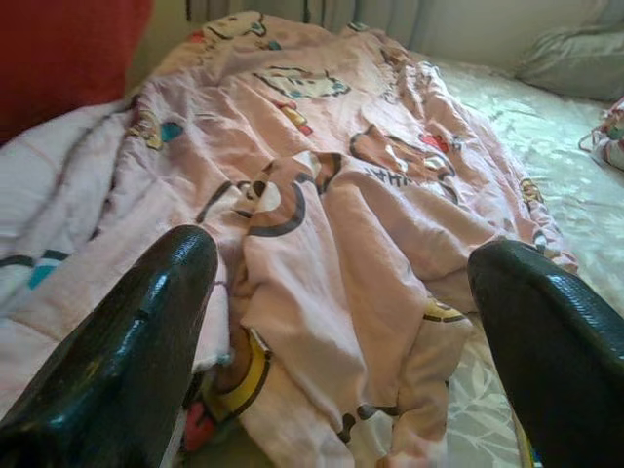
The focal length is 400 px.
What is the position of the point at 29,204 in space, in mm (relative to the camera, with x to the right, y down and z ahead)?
(-252, -25, 347)

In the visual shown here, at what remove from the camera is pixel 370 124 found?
72.0 centimetres

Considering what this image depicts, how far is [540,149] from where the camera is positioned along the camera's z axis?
2.877ft

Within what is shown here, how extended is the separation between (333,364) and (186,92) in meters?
0.547

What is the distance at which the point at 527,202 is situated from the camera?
2.055 ft

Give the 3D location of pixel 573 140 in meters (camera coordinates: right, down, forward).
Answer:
(0.643, -0.225, 0.951)

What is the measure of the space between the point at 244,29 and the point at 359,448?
100.8 cm

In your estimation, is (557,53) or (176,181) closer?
(176,181)

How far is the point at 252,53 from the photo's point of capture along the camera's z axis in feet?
2.859

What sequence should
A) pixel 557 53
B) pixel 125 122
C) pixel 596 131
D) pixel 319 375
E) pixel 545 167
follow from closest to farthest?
pixel 319 375
pixel 125 122
pixel 545 167
pixel 596 131
pixel 557 53

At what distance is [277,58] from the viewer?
0.909 metres

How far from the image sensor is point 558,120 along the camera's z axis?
1056 mm

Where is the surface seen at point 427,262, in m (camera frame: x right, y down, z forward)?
(0.116, 0.031, 0.395)

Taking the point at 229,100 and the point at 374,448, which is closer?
the point at 374,448

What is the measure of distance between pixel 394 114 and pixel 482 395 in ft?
2.008

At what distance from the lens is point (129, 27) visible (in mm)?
539

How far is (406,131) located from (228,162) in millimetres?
388

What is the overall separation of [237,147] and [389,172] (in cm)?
23.6

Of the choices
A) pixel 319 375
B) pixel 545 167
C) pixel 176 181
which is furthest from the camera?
pixel 545 167

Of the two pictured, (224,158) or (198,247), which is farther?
(224,158)

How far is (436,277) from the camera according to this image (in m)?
0.400

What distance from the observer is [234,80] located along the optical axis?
0.752 meters

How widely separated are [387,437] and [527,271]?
26.0 cm
